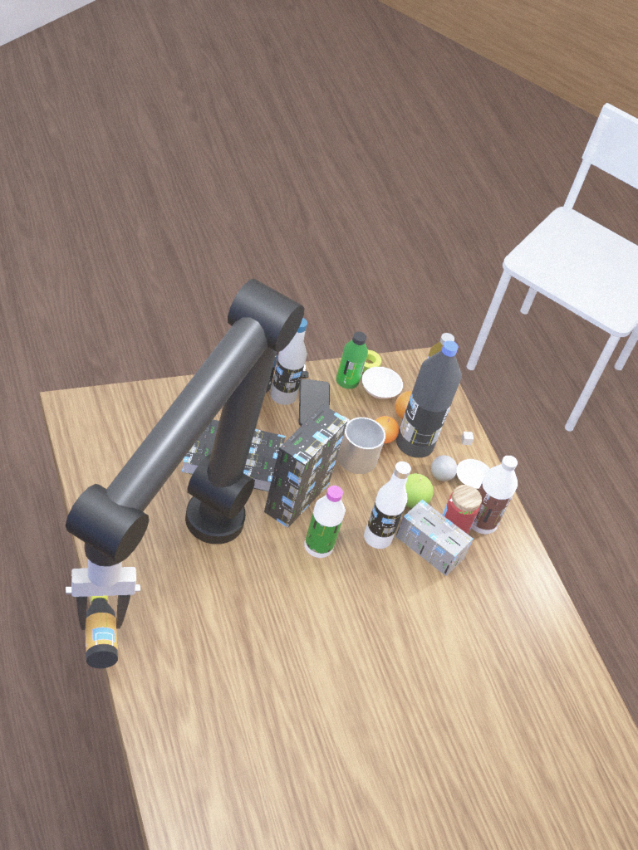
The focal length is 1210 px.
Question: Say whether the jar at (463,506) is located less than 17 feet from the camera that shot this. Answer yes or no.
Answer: Yes.

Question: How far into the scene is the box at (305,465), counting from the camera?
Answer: 7.7 feet.

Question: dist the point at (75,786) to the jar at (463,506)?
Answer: 3.9 feet.

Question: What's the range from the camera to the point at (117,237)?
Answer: 13.6 feet.

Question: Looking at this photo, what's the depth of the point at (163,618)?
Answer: 7.6 feet.

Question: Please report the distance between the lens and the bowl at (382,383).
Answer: 9.2 feet.

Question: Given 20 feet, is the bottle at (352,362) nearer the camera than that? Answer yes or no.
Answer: Yes.

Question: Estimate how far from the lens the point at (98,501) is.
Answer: 6.4 feet.

